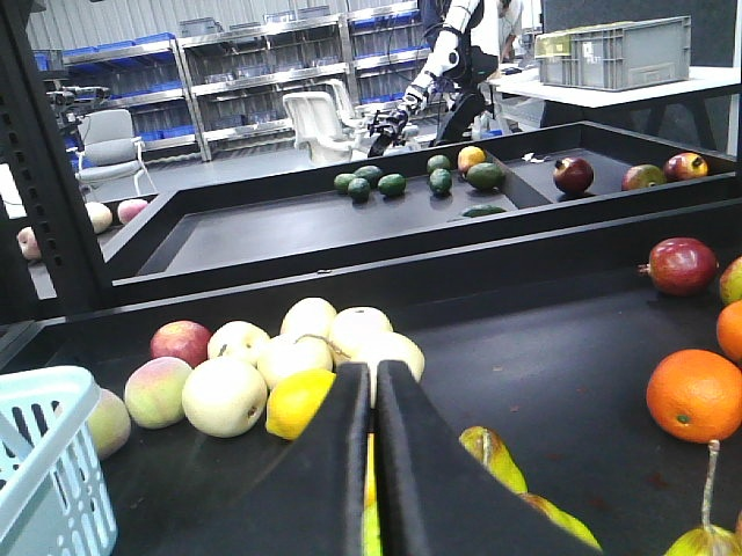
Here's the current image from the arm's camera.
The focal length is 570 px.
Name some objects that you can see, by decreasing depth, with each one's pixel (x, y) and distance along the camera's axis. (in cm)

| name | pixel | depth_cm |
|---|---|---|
| gray plastic crate | [620, 56] | 206.5 |
| green avocado | [372, 174] | 153.9 |
| green avocado | [391, 185] | 143.5 |
| green avocado | [439, 181] | 138.4 |
| green avocado | [484, 176] | 135.0 |
| red apple | [570, 175] | 119.5 |
| red apple | [685, 165] | 108.0 |
| red apple | [184, 339] | 72.6 |
| red apple | [681, 266] | 72.5 |
| orange fruit | [729, 320] | 58.5 |
| yellow lemon | [296, 400] | 57.3 |
| orange fruit | [695, 395] | 47.8 |
| white plastic basket | [55, 500] | 40.9 |

